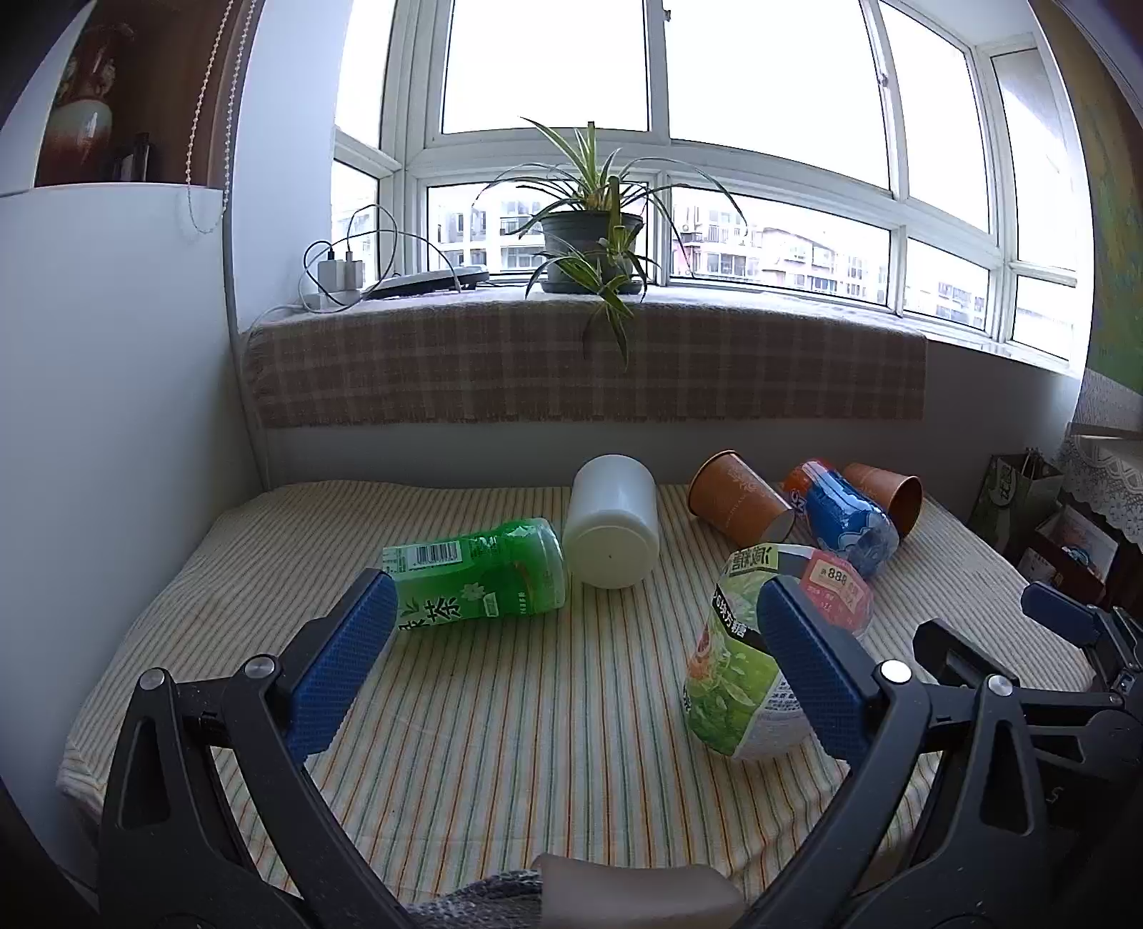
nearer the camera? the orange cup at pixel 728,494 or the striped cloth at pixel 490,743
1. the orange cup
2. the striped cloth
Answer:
2
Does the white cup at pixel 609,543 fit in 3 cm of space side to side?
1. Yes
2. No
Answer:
2
